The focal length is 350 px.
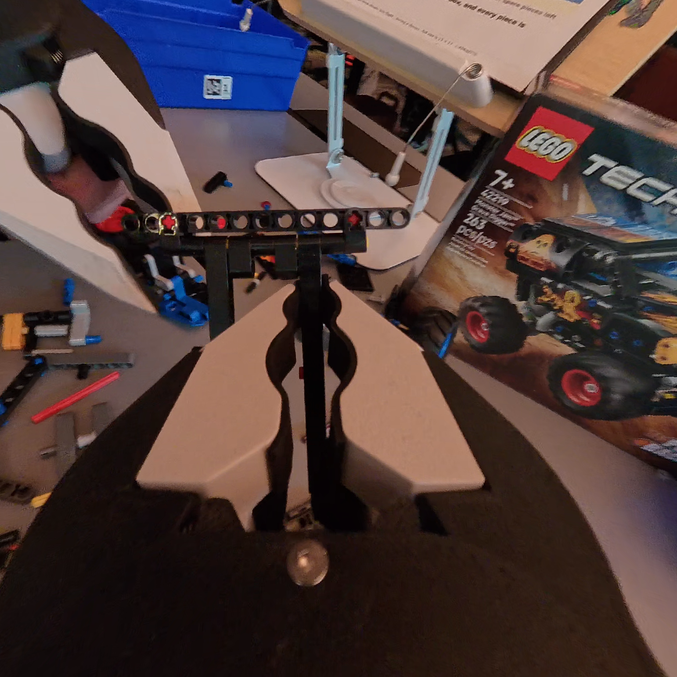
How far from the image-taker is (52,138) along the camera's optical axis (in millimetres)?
146

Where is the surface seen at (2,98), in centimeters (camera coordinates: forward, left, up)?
(13.0, 14.0, 10.0)

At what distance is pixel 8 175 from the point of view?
0.115 m

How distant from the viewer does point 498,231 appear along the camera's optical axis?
0.238 m

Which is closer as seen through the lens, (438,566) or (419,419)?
(438,566)

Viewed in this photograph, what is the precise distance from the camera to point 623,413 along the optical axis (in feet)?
0.941

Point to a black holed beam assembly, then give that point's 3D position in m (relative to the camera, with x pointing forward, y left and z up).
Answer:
[264,244], at (0.121, 0.027, 0.034)

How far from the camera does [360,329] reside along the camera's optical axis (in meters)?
0.104

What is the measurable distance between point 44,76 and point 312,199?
11.83 inches

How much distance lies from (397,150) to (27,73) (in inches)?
22.20

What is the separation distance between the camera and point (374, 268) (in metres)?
0.364

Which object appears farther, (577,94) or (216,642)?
(577,94)

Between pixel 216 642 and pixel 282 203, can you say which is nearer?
pixel 216 642

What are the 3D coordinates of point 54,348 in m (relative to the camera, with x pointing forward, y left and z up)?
(0.214, 0.183, -0.006)

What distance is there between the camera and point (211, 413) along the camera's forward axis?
7.5 centimetres

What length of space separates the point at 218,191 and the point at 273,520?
33.1 centimetres

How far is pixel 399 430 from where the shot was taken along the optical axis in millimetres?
76

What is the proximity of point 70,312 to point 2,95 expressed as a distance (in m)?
0.128
